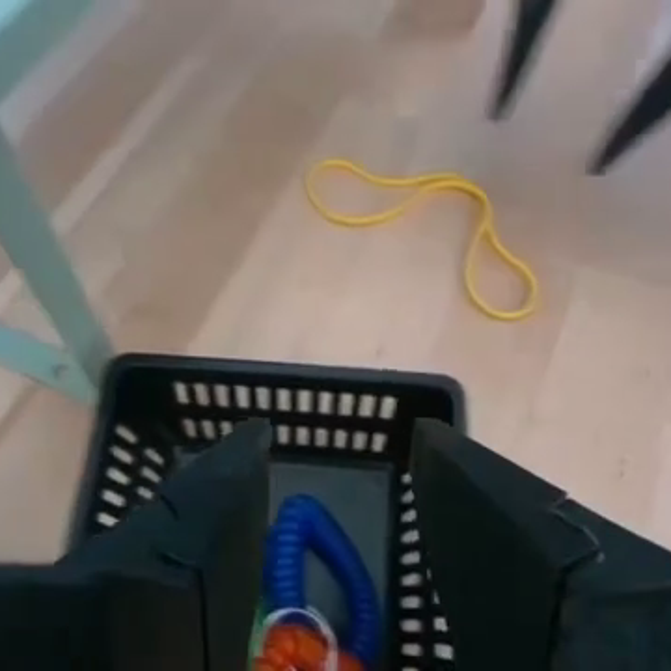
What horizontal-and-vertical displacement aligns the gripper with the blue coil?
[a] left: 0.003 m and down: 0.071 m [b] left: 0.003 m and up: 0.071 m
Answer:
[a]
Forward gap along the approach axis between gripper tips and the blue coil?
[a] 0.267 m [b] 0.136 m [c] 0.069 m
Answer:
[c]
